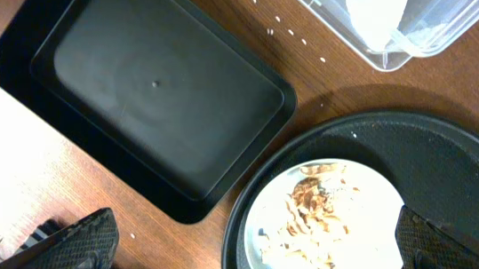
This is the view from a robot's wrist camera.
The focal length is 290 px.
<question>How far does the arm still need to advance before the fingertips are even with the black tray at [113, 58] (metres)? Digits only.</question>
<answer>0.249</answer>
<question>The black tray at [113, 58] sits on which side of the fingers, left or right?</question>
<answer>left</answer>
